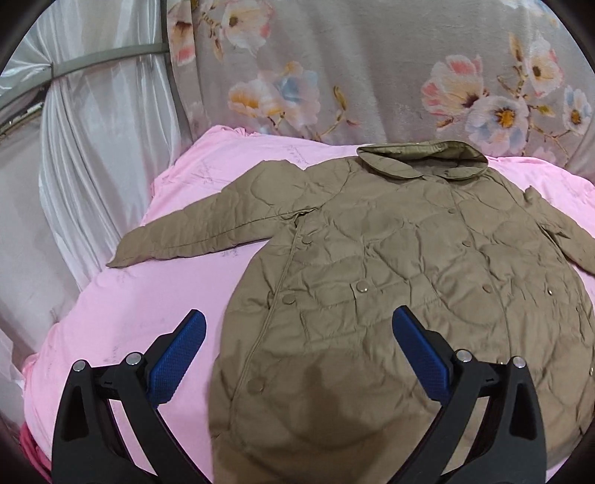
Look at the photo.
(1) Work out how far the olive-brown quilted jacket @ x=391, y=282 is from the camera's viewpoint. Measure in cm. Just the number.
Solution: 21.9
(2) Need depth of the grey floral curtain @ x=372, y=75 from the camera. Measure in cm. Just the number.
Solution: 41.0
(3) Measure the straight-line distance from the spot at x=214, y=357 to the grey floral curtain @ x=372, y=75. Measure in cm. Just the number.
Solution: 60.7
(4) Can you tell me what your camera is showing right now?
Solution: My gripper is open above an olive-brown quilted jacket spread out on a pink sheet, with grey floral fabric and shiny pale drapes behind it.
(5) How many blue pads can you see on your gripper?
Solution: Two.
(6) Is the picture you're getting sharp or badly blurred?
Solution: Fairly sharp.
